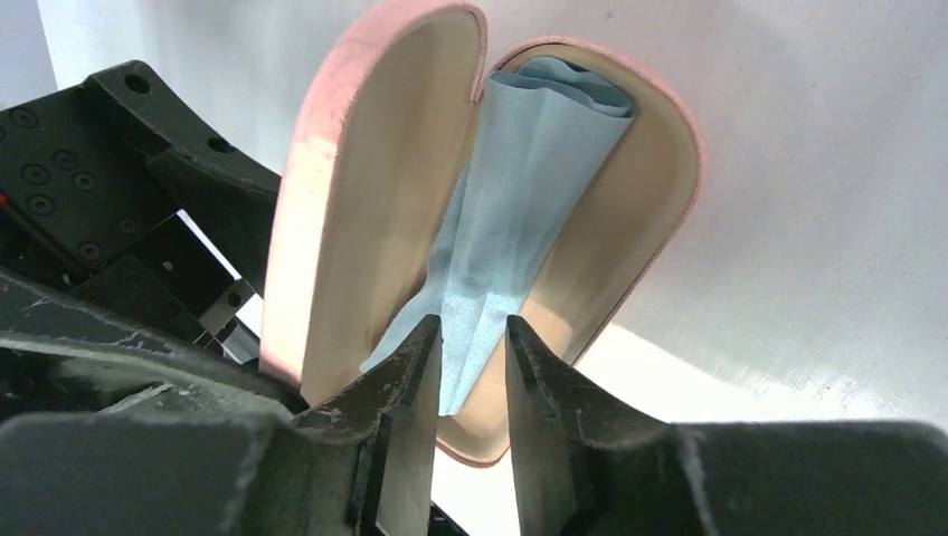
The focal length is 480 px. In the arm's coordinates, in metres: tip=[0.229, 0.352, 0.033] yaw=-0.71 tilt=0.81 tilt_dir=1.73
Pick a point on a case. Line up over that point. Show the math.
Case: pixel (386, 123)
Going straight down, the gripper lands at: (492, 311)
Gap right in the picture: about -0.004 m
Gap up in the picture: about 0.061 m
Picture right, in the arm's axes = (cos(yaw), sin(yaw)) = (cos(-0.71), sin(-0.71)) = (0.758, -0.652)
Picture up, in the arm's axes = (-sin(yaw), cos(yaw)) = (0.652, 0.758)
Move = gap right * picture right + gap up * picture up = -0.004 * (0.758, -0.652) + 0.061 * (0.652, 0.758) = (0.037, 0.049) m
Target = tip + move = (0.229, 0.352) + (0.037, 0.049) = (0.266, 0.401) m
Length of the move = sqrt(0.037^2 + 0.049^2) = 0.061 m
Lined up to begin with (within 0.02 m)? 0.061 >= 0.02, so no
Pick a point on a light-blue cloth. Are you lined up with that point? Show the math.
Light-blue cloth: pixel (555, 112)
Going straight down, the gripper lands at: (492, 311)
Gap right in the picture: about 0.020 m
Gap up in the picture: about 0.063 m
Picture right, in the arm's axes = (cos(yaw), sin(yaw)) = (cos(-0.71), sin(-0.71)) = (0.758, -0.652)
Picture up, in the arm's axes = (-sin(yaw), cos(yaw)) = (0.652, 0.758)
Move = gap right * picture right + gap up * picture up = 0.020 * (0.758, -0.652) + 0.063 * (0.652, 0.758) = (0.056, 0.035) m
Target = tip + move = (0.229, 0.352) + (0.056, 0.035) = (0.285, 0.387) m
Length of the move = sqrt(0.056^2 + 0.035^2) = 0.066 m
Lined up (within 0.02 m)? 0.066 >= 0.02, so no
